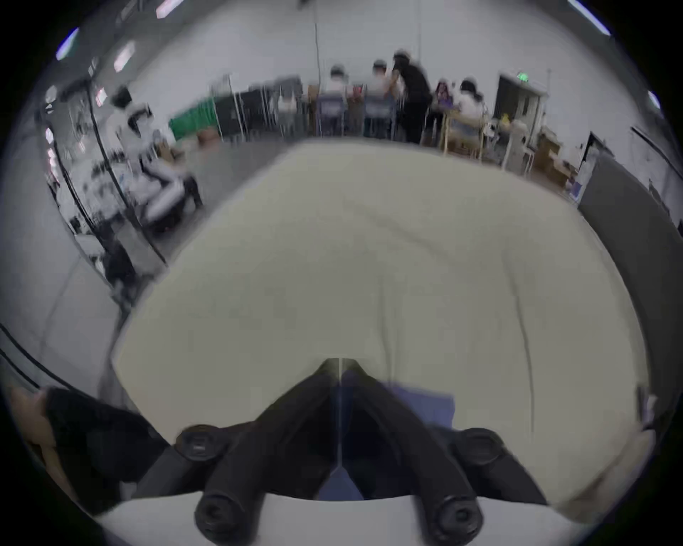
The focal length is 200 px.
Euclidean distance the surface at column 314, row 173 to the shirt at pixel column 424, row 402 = 0.818 m
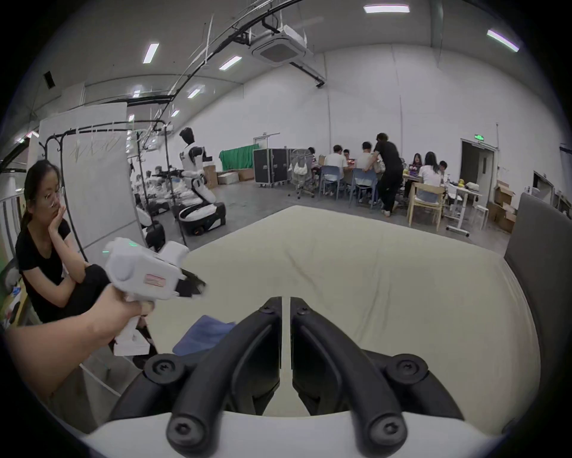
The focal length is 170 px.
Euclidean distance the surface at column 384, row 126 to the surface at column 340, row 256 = 5.627 m
